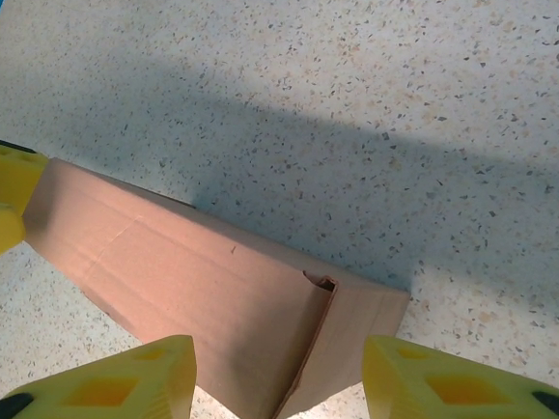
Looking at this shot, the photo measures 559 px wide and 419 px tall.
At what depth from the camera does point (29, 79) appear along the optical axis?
1.428 feet

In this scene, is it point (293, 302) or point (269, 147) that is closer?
point (293, 302)

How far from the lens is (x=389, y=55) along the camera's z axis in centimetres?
21.0

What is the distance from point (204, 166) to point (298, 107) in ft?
0.26

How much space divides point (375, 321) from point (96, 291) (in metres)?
0.10

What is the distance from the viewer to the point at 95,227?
141 mm

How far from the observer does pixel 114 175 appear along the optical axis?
31.3cm

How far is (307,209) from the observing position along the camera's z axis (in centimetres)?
21.6

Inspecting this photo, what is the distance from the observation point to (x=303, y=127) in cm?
22.9

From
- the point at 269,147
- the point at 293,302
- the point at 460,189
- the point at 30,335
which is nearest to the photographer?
the point at 293,302

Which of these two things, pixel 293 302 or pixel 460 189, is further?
pixel 460 189

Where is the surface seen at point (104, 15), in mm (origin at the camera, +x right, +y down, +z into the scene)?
(-177, -196, 377)

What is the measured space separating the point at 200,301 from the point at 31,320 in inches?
12.04

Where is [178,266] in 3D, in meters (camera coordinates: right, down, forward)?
(-0.031, 0.018, 0.116)

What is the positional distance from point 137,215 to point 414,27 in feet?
0.58

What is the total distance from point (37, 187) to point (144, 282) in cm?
8.8

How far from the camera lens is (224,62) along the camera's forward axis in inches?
10.84

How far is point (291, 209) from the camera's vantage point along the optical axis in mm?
221

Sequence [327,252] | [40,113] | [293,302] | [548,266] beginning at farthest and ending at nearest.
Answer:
1. [40,113]
2. [327,252]
3. [548,266]
4. [293,302]

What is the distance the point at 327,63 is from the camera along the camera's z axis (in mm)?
230

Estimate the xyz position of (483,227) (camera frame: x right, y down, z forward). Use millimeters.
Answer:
(91, 8, 169)

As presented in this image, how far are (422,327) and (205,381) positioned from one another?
0.362 ft

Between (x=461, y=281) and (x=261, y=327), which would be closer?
(x=261, y=327)
